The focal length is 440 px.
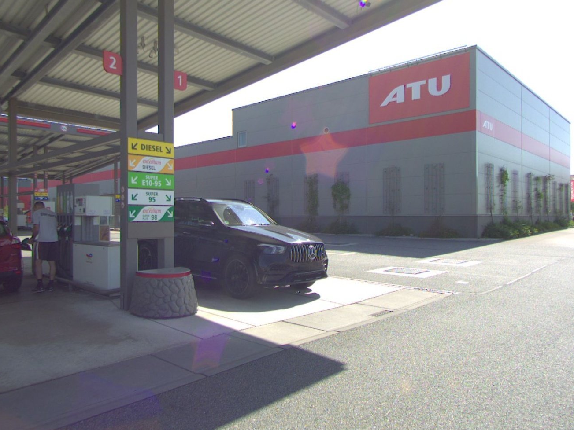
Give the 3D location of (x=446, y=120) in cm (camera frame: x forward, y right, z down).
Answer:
(2364, 808, -469)

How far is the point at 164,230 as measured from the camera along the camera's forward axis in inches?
273

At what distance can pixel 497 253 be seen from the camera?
16048mm

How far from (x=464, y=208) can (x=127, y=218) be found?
20115mm

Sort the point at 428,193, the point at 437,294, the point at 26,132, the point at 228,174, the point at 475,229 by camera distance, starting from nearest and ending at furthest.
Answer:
the point at 437,294 → the point at 475,229 → the point at 428,193 → the point at 26,132 → the point at 228,174

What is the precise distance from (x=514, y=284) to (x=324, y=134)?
65.1 ft

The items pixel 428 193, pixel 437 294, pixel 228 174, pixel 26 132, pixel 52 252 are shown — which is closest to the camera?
pixel 52 252

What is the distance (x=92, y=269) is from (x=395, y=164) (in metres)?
20.5

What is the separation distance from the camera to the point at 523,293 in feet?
27.9

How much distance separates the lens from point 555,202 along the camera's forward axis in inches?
1410

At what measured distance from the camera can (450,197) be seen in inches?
924

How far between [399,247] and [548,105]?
23.1 m

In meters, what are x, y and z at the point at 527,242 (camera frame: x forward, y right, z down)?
(20.81, 10.56, 1.19)

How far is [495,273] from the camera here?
37.5 feet

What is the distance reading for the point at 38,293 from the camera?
7.39 m

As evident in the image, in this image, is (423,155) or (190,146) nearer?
(423,155)

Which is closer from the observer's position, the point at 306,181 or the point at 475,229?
the point at 475,229

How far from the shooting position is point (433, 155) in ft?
78.9

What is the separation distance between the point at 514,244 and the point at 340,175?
35.3 ft

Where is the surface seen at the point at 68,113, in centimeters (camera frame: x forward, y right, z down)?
(1473, -773, -346)

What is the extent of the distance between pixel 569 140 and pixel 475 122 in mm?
22730

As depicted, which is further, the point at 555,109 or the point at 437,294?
the point at 555,109

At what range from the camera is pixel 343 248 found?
696 inches
